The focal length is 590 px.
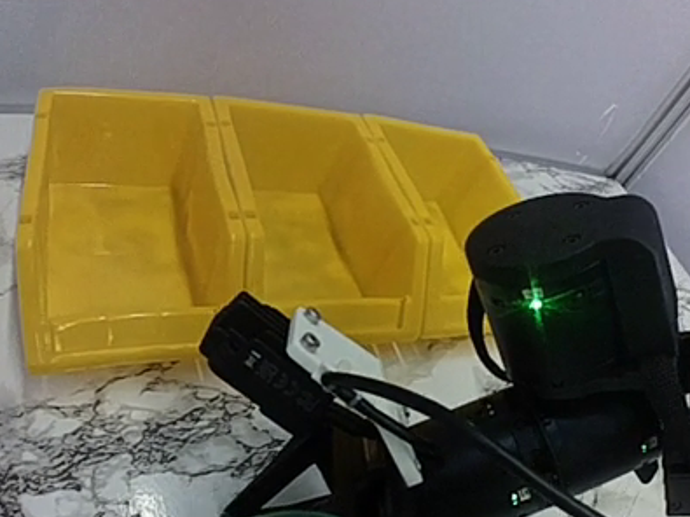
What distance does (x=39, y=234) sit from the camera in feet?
0.954

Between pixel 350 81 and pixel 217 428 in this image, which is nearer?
pixel 217 428

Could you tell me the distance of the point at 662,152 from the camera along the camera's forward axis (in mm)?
772

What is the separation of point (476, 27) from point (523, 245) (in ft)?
1.436

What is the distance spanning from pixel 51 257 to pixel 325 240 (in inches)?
8.03

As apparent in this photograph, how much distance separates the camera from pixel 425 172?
1.681ft

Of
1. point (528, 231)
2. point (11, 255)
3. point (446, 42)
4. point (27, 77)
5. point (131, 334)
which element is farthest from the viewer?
point (446, 42)

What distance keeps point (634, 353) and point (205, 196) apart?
26.1 cm

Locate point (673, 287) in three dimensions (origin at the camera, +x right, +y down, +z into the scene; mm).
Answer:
(119, 9, 191)

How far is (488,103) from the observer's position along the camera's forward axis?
0.652 meters

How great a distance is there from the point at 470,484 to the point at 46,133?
0.296 metres

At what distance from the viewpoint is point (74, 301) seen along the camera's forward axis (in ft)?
1.108

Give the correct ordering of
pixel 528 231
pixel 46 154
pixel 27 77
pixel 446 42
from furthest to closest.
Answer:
pixel 446 42, pixel 27 77, pixel 46 154, pixel 528 231

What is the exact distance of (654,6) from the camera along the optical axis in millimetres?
596

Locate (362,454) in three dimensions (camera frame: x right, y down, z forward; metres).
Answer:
(0.006, 0.078, 0.225)

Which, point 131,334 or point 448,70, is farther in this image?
point 448,70

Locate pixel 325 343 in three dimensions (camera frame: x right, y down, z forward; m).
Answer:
(-0.007, 0.031, 0.215)

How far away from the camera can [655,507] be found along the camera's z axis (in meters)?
0.379

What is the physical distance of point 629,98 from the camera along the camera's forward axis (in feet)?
2.338

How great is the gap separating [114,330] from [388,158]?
0.748 feet

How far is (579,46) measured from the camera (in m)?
0.618

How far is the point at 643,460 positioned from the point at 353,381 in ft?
0.413
